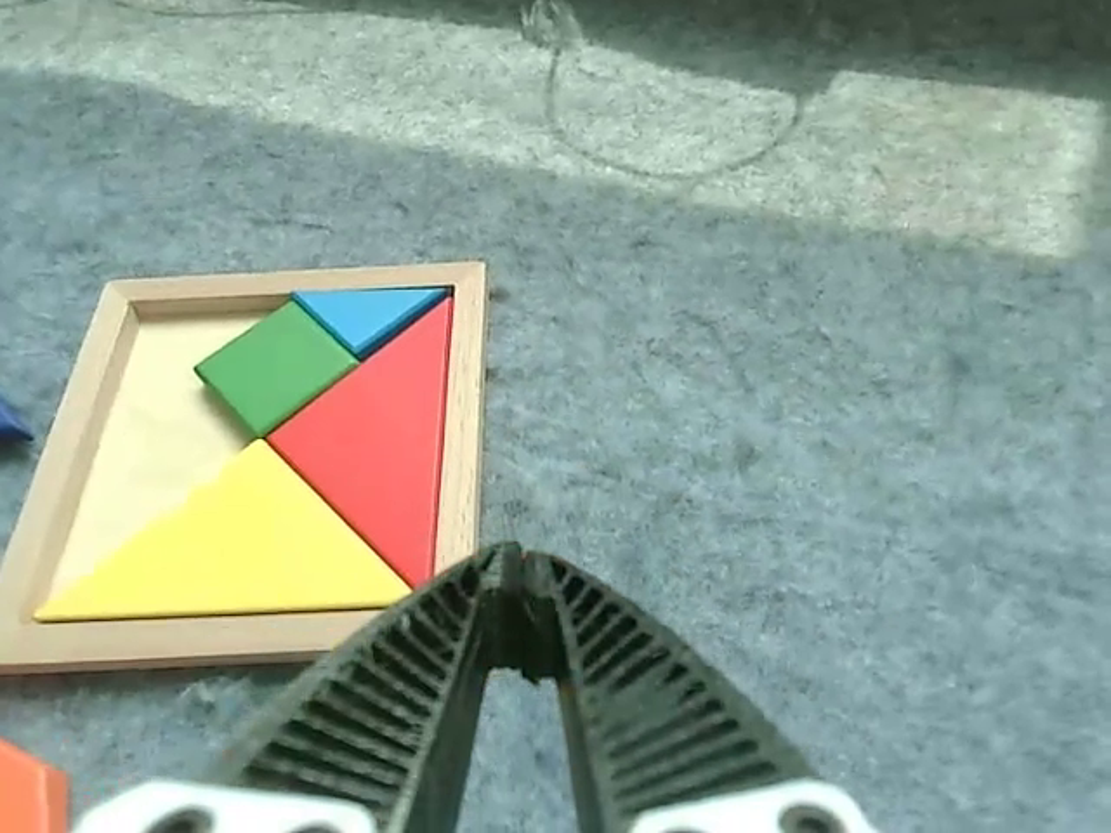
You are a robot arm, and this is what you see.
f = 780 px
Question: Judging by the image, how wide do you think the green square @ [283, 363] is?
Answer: 35 mm.

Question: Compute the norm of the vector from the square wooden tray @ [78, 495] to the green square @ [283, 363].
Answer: 64 mm.

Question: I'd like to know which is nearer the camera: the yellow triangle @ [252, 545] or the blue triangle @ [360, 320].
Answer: The yellow triangle.

